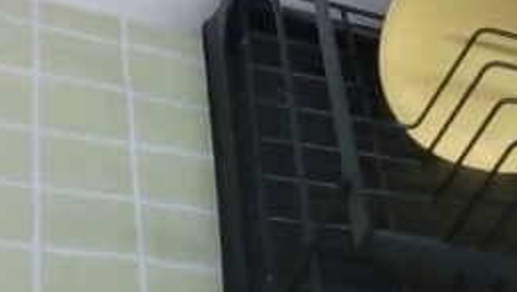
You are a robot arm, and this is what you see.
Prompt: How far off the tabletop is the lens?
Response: 42.6cm.

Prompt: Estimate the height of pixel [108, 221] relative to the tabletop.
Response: 0.0cm.

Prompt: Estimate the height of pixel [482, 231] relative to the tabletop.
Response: 1.5cm.

